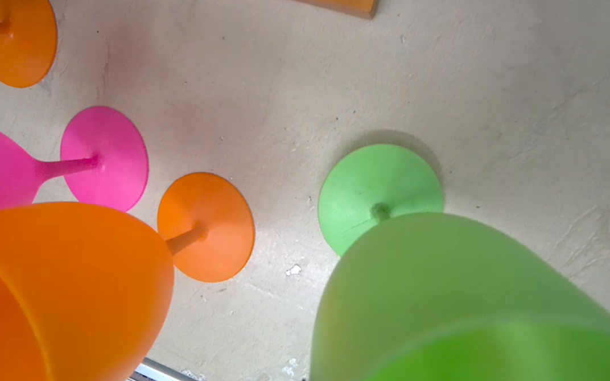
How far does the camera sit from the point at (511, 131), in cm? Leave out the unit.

21.9

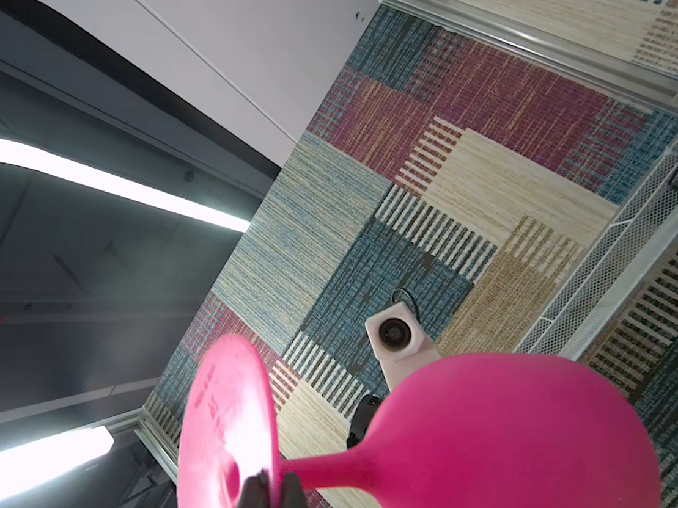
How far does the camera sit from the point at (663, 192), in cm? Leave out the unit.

62.9

